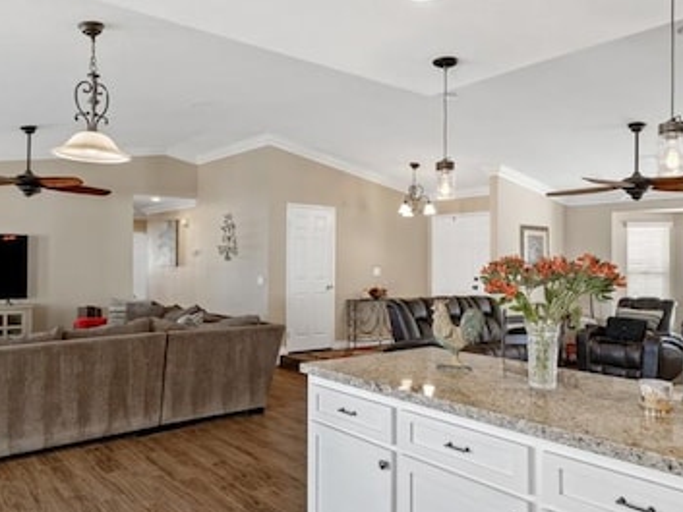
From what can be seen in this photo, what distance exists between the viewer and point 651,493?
1.56 m

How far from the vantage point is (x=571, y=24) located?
2.54 m

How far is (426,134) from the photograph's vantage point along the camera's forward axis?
21.8 ft

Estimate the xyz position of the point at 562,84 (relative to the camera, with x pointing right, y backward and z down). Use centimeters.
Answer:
(183, -476, -143)

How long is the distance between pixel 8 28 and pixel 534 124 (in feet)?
15.6

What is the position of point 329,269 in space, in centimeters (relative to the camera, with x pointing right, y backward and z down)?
(-19, -821, 20)

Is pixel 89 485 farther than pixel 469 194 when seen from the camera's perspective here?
No

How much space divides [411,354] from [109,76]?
3.55m

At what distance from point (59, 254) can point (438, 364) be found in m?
6.57

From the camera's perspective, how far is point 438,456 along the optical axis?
2.14 metres

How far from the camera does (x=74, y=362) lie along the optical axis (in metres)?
4.05

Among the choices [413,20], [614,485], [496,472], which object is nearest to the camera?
[614,485]

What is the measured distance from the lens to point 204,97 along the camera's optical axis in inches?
222

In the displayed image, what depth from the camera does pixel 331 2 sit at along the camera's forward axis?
7.62 ft

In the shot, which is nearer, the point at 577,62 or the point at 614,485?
the point at 614,485

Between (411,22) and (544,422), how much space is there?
5.77 feet

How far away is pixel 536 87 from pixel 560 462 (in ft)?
12.9

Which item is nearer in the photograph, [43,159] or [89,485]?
[89,485]

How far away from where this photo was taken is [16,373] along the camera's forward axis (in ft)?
12.5

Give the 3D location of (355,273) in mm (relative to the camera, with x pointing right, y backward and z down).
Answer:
(189, -8554, 266)

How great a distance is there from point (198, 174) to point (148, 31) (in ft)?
16.3

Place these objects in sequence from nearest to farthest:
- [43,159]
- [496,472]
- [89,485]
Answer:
[496,472], [89,485], [43,159]

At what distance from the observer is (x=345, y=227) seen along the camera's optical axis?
8.46 m
